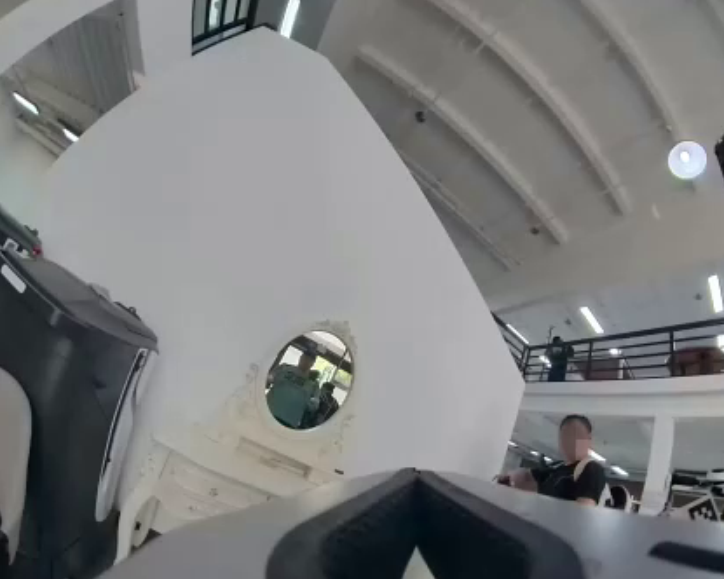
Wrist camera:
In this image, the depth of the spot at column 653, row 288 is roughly 3.469 m.
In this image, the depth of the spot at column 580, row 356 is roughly 3.661 m.
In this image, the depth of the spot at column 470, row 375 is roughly 1.811 m.
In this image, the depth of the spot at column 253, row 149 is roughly 1.710 m.
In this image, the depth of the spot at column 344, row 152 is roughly 1.979 m.
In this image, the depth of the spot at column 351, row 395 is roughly 1.439 m.
